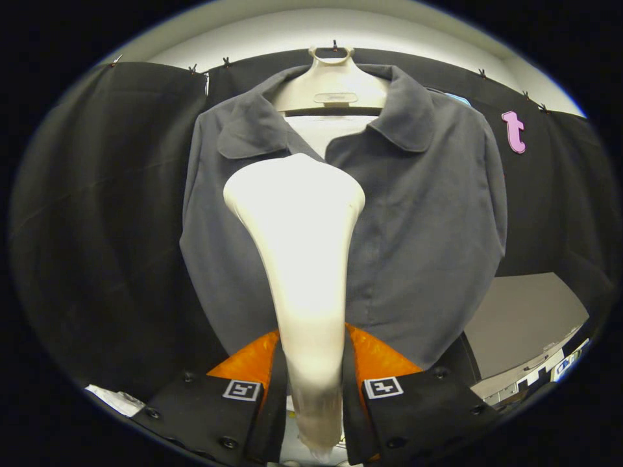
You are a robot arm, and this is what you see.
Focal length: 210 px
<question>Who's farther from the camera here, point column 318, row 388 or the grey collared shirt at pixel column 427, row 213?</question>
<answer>the grey collared shirt at pixel column 427, row 213</answer>
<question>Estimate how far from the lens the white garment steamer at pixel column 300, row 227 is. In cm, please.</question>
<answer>10.8 centimetres</answer>
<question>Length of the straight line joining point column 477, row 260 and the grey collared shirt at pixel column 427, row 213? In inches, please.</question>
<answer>4.3 inches</answer>
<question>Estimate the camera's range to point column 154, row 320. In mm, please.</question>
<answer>621 millimetres</answer>
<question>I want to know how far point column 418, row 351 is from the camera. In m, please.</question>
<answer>0.281 metres</answer>
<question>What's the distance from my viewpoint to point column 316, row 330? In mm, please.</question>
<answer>100 millimetres</answer>
